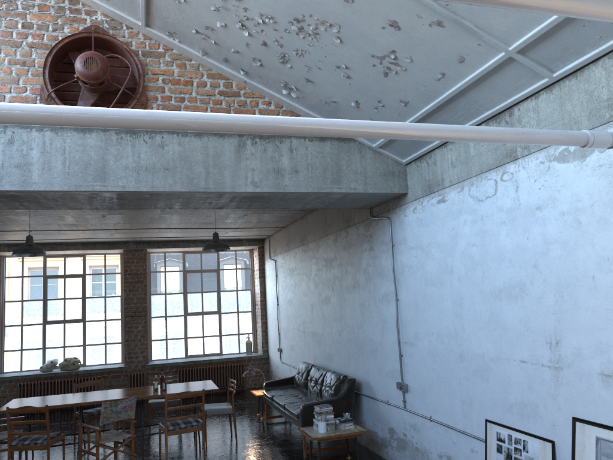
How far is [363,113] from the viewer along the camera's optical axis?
18.9ft

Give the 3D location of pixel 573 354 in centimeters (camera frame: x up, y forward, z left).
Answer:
(-94, 401, -202)

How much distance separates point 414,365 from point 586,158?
3.40 meters

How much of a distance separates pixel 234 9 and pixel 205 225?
6960 mm

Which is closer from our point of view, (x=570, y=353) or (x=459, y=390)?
(x=570, y=353)

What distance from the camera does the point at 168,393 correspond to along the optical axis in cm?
816

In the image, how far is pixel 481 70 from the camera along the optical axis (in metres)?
4.33

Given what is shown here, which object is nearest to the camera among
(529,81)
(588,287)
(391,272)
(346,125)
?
(346,125)

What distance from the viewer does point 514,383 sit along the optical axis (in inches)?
183

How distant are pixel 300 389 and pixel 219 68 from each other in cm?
607

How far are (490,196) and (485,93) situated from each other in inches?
37.4

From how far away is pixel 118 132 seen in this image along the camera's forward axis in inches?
220

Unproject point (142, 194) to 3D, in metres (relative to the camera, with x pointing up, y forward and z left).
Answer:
(0.38, 5.73, 1.77)

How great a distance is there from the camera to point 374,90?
17.3 feet

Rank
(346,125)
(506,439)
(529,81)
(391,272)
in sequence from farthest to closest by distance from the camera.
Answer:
(391,272), (506,439), (529,81), (346,125)

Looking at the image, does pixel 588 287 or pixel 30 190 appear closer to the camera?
pixel 588 287

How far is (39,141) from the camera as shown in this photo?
5352mm

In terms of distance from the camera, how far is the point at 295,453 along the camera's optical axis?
7696 millimetres

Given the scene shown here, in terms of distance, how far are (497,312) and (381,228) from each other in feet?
8.48

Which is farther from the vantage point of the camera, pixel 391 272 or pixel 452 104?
pixel 391 272

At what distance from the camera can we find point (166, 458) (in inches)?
293

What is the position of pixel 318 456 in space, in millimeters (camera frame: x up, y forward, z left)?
(-2917, 6852, -151)

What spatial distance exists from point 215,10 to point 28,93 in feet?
7.15
